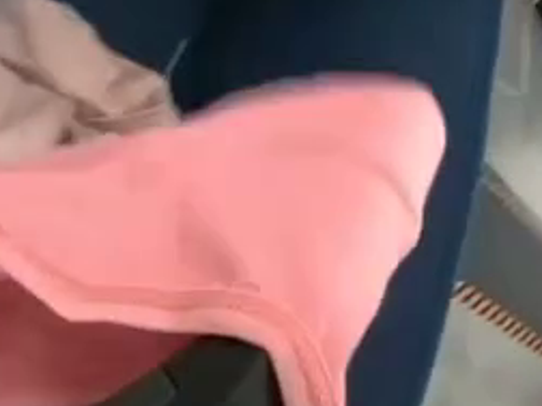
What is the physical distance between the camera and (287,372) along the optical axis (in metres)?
0.092

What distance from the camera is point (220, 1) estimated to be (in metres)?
0.555

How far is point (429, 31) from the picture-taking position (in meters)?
0.413

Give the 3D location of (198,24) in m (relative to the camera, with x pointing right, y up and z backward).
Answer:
(-0.054, 0.139, -0.557)

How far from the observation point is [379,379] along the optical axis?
0.307 m

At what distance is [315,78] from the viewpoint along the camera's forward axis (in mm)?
452

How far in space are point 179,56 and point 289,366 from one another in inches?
18.88

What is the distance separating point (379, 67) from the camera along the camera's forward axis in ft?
1.385

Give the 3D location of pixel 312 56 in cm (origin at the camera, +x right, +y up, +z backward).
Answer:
(2.9, 9.7, -46.4)

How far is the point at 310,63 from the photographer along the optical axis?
462 millimetres

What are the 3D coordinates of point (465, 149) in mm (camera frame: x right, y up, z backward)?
(103, 28, -360)

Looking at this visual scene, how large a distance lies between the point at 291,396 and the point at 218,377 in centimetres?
2.2

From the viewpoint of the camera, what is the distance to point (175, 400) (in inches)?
2.74

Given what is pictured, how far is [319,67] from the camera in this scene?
0.454 metres
